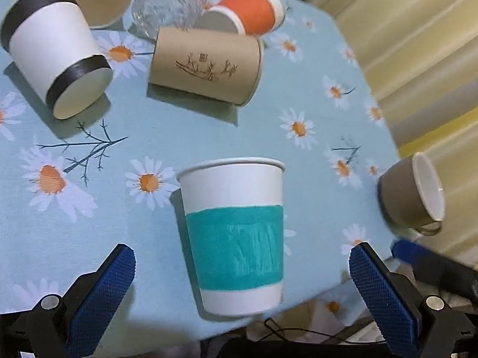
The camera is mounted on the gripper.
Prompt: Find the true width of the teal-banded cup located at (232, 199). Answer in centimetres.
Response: 5.7 cm

